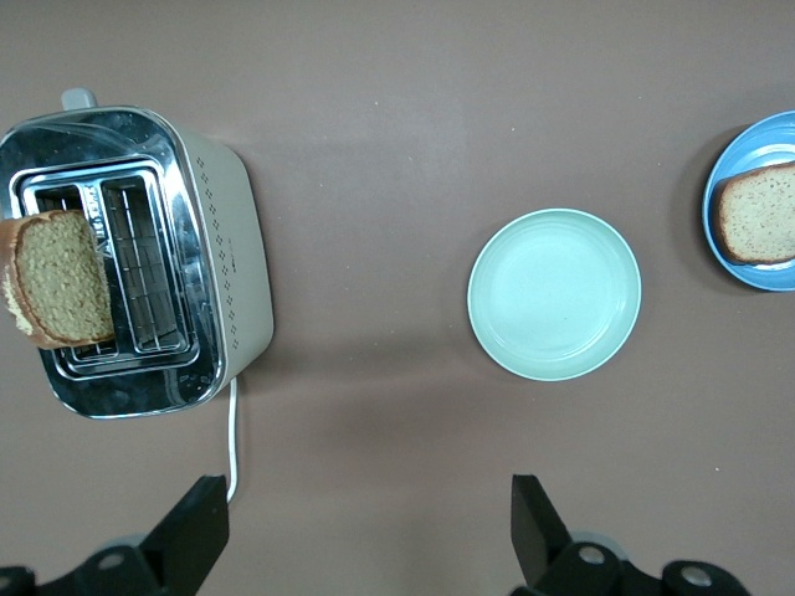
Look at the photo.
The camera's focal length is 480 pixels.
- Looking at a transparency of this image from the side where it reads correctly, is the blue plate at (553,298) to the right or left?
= right
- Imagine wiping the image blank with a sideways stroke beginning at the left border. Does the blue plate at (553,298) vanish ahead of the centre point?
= no
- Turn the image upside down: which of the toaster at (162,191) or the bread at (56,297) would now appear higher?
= the bread
